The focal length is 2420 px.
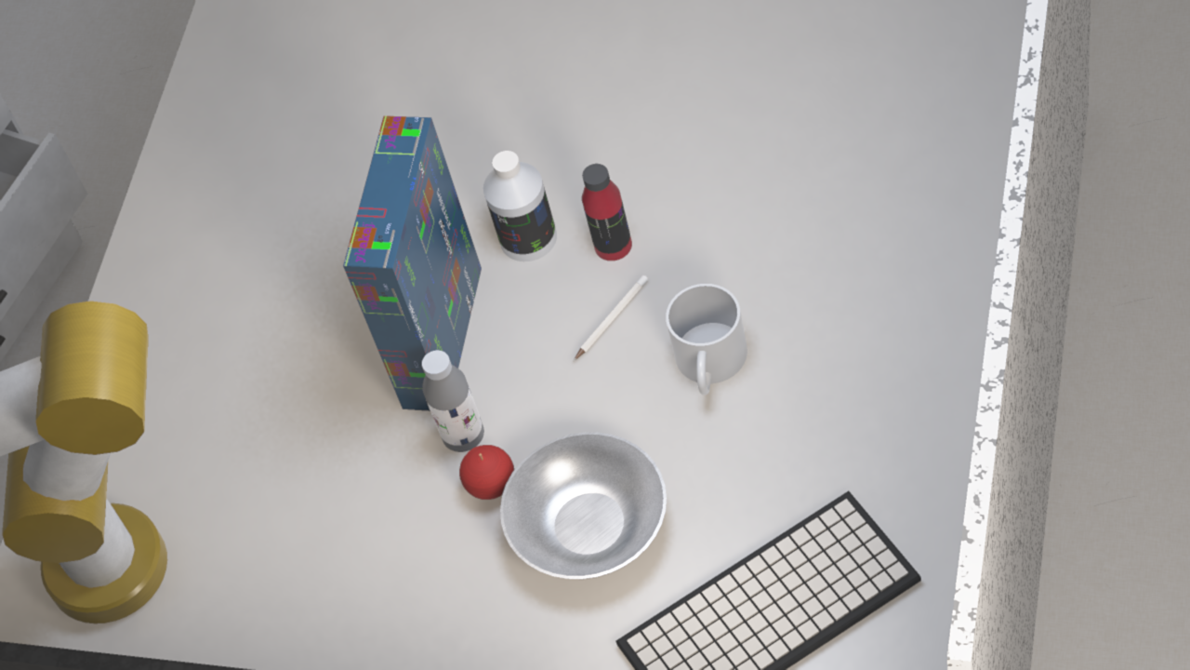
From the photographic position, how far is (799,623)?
252.6 cm

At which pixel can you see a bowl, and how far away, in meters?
(583, 505), 2.659 meters

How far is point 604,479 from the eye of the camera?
8.756ft

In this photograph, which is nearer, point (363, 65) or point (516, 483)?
point (516, 483)

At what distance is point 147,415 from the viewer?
282.2cm

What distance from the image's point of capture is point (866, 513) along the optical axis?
2.59 metres

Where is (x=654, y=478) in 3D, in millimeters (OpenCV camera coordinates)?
(65, 156, 2626)

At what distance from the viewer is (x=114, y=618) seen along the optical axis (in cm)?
266.5

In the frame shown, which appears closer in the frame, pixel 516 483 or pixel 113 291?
pixel 516 483

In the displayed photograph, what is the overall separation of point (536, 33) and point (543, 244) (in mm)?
345

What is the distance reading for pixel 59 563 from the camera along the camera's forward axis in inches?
105.74

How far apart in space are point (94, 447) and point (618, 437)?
1.903 feet

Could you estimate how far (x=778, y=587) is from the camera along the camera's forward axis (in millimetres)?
2552

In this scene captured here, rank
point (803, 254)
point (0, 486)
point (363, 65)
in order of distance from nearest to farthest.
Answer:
point (803, 254), point (363, 65), point (0, 486)

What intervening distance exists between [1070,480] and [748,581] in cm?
88.5

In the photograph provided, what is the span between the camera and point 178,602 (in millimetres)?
2675

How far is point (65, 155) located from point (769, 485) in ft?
4.59

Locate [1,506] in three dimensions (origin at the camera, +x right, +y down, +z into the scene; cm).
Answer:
(-86.9, 25.1, 354.7)
